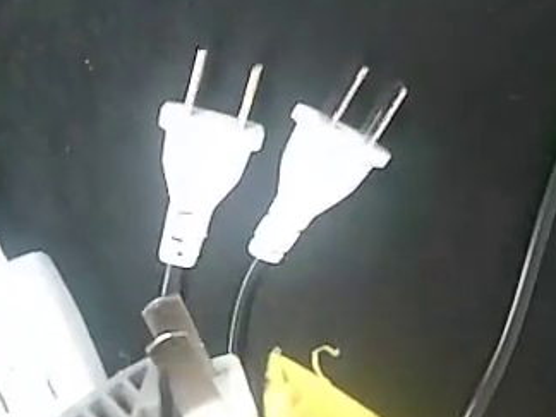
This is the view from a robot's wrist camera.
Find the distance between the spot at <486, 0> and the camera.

It's about 0.188 metres away.

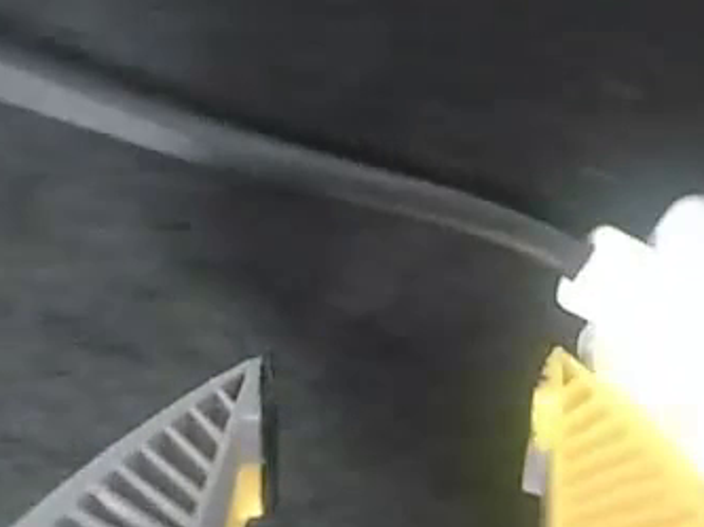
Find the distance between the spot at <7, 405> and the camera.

It's about 0.142 metres away.

